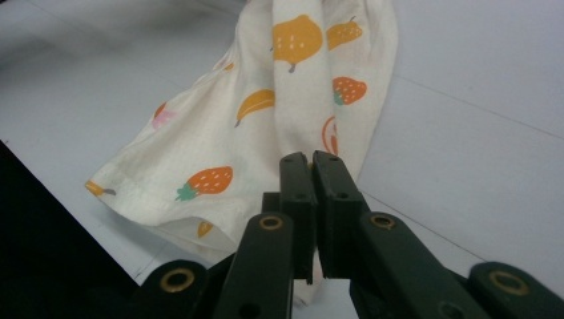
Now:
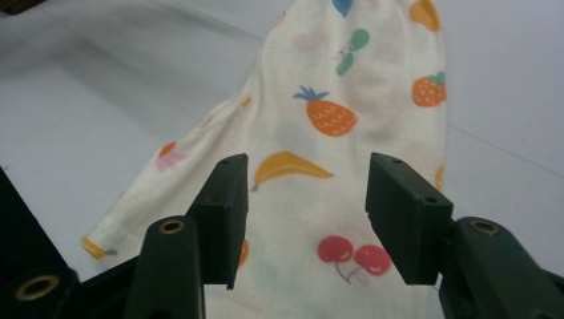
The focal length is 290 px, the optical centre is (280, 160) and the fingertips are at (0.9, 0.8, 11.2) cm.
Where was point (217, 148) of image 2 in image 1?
[206, 106]
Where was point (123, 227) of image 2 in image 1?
[119, 170]
